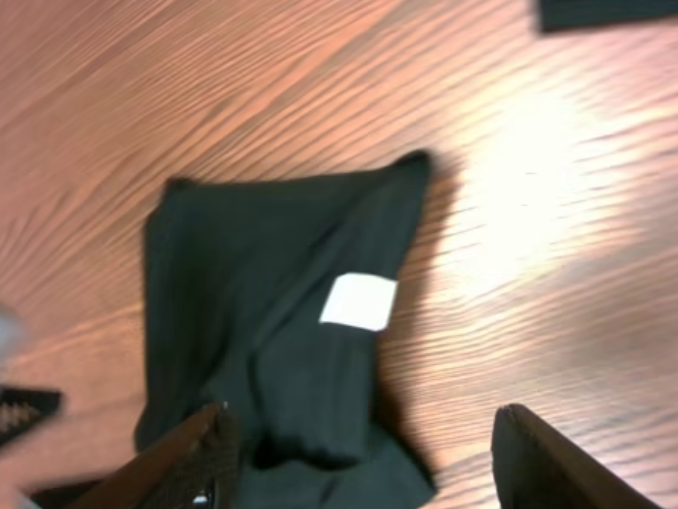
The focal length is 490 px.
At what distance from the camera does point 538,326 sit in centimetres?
28.7

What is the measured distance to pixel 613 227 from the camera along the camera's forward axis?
0.876 ft

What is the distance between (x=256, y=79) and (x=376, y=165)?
0.115 metres

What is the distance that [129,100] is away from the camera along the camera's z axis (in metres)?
0.414

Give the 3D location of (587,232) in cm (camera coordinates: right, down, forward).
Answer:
(14.2, -1.3, 27.3)

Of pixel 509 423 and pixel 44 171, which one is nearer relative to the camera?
pixel 509 423

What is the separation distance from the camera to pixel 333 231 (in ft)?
0.981

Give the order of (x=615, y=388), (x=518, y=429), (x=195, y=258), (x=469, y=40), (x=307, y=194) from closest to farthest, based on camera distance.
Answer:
(x=518, y=429), (x=615, y=388), (x=469, y=40), (x=307, y=194), (x=195, y=258)

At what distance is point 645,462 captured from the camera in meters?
0.266

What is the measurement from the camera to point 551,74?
27.7 centimetres

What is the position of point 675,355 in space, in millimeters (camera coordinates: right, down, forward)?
(184, 55, 257)

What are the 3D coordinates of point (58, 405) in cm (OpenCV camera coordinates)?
(-16.5, 8.9, 29.6)

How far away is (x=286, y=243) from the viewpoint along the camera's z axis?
0.326 m

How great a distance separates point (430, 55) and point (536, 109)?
7.5 cm

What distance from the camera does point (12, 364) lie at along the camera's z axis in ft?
1.622

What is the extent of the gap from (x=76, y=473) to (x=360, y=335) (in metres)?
0.360

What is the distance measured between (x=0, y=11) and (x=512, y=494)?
59.5 cm

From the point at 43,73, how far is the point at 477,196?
411mm

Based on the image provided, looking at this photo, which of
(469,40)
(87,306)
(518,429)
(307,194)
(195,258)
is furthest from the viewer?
(87,306)

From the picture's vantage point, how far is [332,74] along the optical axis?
335 millimetres

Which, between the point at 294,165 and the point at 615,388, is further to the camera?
the point at 294,165

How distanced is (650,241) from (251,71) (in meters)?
0.286
